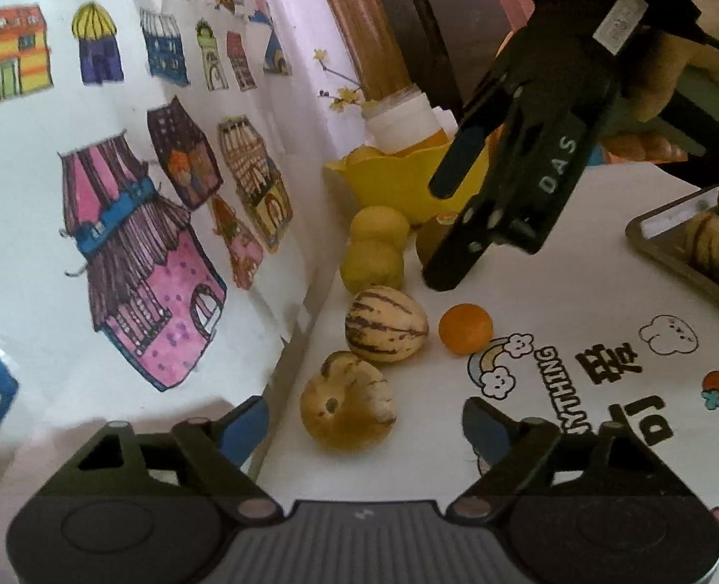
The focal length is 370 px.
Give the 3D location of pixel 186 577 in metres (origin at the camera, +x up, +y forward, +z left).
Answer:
(-0.039, 0.035, 0.024)

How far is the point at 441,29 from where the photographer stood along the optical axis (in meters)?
0.595

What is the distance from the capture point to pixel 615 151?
149 mm

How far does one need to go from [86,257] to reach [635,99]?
0.770 feet

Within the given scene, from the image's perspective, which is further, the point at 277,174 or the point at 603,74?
the point at 277,174

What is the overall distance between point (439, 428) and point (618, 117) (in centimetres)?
18.3

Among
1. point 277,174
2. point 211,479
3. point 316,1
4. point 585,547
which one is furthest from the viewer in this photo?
point 316,1

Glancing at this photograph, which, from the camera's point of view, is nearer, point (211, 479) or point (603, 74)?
point (211, 479)

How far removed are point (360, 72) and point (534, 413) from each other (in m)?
0.509

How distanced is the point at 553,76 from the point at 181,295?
0.183m

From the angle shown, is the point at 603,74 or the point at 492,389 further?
the point at 492,389

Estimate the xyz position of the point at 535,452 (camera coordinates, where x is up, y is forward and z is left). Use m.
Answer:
(-0.038, 0.075, -0.043)

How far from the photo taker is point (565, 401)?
0.162 m

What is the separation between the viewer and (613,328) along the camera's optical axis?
7.50 inches

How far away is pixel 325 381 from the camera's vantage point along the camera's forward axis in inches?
6.89

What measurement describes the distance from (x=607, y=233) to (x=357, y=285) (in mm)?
242

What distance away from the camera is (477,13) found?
0.562m

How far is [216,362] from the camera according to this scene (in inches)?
6.58

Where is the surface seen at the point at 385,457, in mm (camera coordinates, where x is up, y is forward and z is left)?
(-83, 171, -13)

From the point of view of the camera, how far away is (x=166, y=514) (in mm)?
49

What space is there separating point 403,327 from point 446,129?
0.337 m

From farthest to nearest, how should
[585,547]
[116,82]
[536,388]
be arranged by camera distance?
1. [536,388]
2. [116,82]
3. [585,547]

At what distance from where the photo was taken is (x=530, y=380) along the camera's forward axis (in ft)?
0.603
